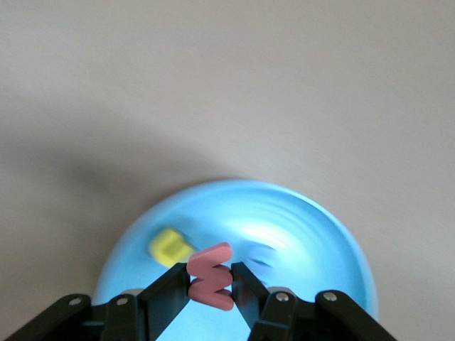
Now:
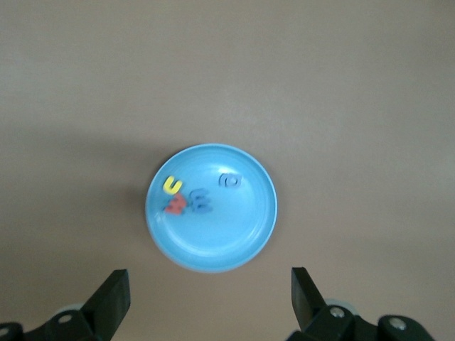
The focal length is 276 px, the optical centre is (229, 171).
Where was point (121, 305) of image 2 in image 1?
on the gripper
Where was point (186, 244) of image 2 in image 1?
out of view
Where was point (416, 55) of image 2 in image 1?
out of view
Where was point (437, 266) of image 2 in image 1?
out of view
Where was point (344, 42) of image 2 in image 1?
out of view
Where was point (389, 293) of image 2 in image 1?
out of view
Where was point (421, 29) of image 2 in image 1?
out of view
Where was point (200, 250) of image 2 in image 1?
out of view
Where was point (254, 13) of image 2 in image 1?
out of view
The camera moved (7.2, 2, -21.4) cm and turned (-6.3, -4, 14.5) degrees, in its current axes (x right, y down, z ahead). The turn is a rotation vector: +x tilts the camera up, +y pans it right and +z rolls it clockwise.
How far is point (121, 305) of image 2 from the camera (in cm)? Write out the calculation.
Match in image 1: it moves with the camera, so can't triangulate
Estimated depth ~ 13.8 cm
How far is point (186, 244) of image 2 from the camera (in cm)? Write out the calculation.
Match in image 1: out of view, so can't triangulate
Estimated depth ~ 43.5 cm
